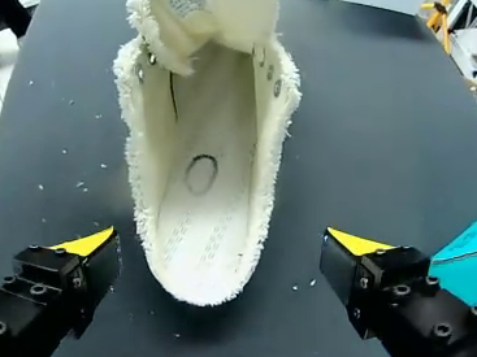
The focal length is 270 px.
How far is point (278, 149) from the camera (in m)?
0.142
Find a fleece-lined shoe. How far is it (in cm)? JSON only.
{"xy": [204, 129], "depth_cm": 21.9}
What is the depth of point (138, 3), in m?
0.123
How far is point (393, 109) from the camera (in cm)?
27.3
